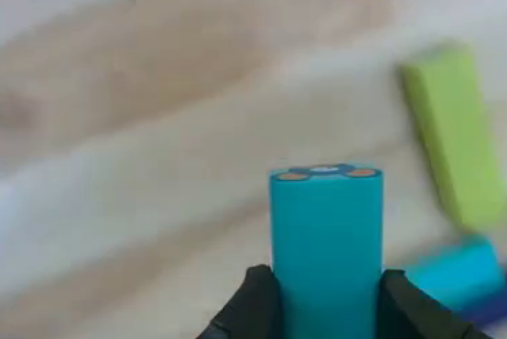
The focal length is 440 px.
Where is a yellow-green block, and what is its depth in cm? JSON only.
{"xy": [443, 91], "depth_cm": 16.8}
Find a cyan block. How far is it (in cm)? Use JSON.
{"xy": [458, 275], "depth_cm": 19.9}
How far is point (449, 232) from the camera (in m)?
0.206
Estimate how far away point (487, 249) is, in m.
0.198
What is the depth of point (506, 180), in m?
0.201
